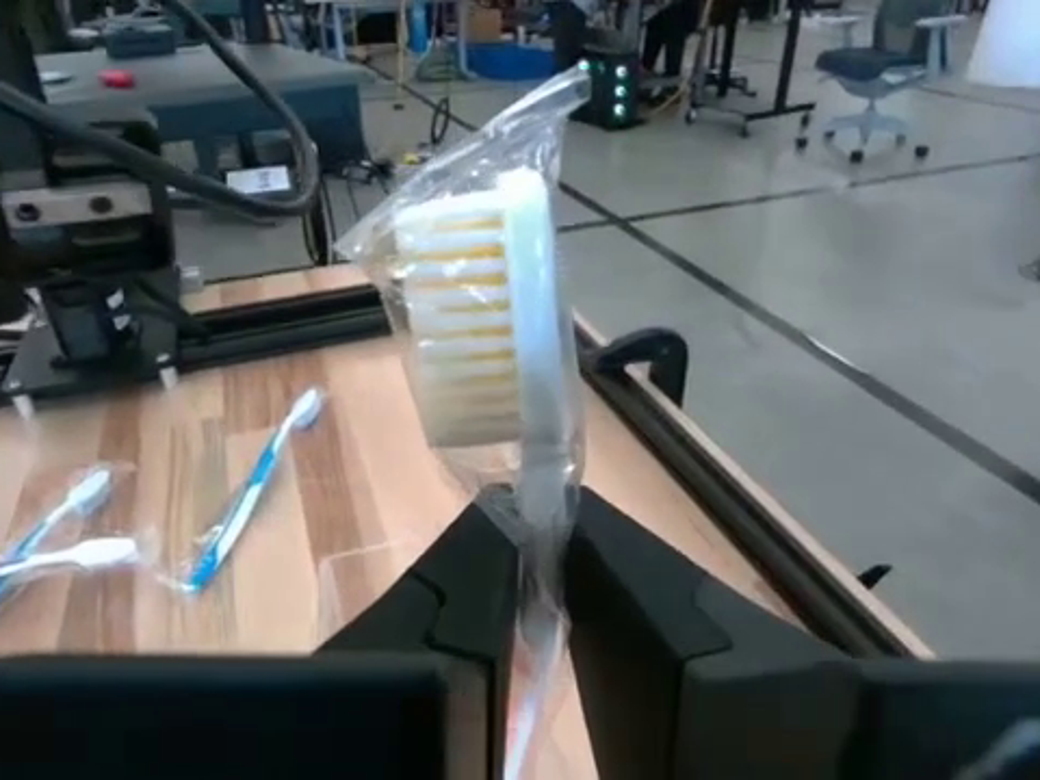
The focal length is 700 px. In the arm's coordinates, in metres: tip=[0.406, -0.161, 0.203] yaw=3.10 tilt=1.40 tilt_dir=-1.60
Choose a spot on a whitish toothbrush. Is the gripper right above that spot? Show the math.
Whitish toothbrush: pixel (102, 553)
Going straight down, the gripper lands at: (538, 512)
Gap right in the picture: about -0.217 m
Gap up in the picture: about 0.196 m (measured in the arm's xy plane; from this camera angle, the point appears below the landing spot)
Picture right, in the arm's axes = (cos(yaw), sin(yaw)) = (cos(3.10), sin(3.10)) = (-0.999, 0.042)
Picture up, in the arm's axes = (-sin(yaw), cos(yaw)) = (-0.042, -0.999)
Move = gap right * picture right + gap up * picture up = -0.217 * (-0.999, 0.042) + 0.196 * (-0.042, -0.999) = (0.209, -0.205) m
Goal = tip + move = (0.406, -0.161) + (0.209, -0.205) = (0.615, -0.366) m
Length of the move = sqrt(0.209^2 + (-0.205)^2) = 0.293 m
Lined up (within 0.02 m)? 0.293 >= 0.02, so no
